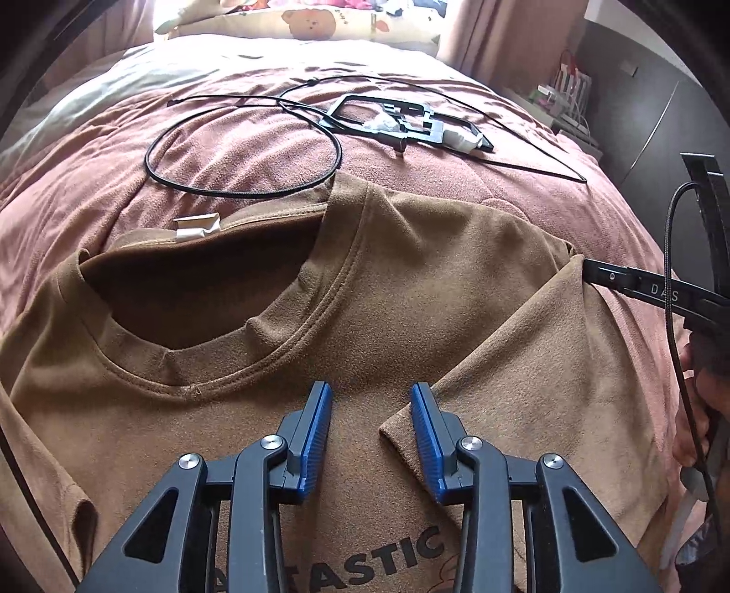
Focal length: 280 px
What's the depth to pixel (230, 398)? Reply in plain English. Looking through the camera, pixel (230, 398) is about 10.5 centimeters away.
What's the distance from my viewpoint to pixel (255, 459)? Reply in plain English. Relative to the camera, pixel (255, 459) sits at a depth of 7.0 centimeters.
How far does pixel (255, 459) sit from pixel (385, 401)? Reply in plain English. The segment joining pixel (385, 401) and pixel (255, 459) has a length of 6.1 centimeters.
